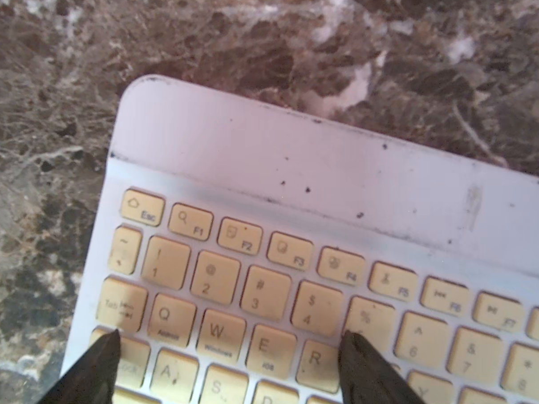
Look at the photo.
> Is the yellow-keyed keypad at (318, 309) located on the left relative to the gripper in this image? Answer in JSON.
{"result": false}
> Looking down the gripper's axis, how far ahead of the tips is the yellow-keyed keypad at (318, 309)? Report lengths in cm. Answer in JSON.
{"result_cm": 0.8}
